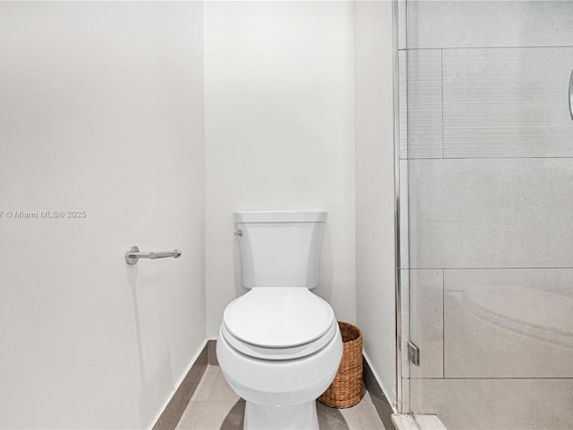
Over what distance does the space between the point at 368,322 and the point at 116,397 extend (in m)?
0.98

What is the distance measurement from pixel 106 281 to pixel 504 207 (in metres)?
1.00

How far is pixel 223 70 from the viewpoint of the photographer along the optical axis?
1.64 meters

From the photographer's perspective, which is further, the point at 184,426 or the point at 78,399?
the point at 184,426

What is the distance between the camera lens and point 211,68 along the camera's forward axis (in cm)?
164

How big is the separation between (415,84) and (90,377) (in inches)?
45.9

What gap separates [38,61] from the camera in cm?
58

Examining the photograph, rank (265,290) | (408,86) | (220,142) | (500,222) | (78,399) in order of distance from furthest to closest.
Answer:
1. (220,142)
2. (265,290)
3. (408,86)
4. (500,222)
5. (78,399)

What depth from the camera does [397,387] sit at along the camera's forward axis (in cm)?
108

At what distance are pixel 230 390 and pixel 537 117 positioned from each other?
139 centimetres

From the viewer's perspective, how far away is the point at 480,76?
905 millimetres

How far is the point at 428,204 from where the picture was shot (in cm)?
103

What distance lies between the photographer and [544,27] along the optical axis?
2.63ft

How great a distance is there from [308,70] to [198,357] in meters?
1.43

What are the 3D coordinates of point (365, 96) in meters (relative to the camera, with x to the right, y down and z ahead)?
(0.34, -0.51, 1.46)

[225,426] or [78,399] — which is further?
[225,426]

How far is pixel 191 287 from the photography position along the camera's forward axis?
4.64ft

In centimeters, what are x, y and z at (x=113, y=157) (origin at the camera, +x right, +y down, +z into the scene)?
(-42, -14, 80)

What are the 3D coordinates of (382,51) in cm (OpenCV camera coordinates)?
(35, -59, 122)

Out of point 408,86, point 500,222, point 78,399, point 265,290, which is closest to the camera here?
point 78,399

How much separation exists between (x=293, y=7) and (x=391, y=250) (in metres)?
1.29

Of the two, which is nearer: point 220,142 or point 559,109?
point 559,109

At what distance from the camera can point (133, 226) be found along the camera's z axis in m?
0.91
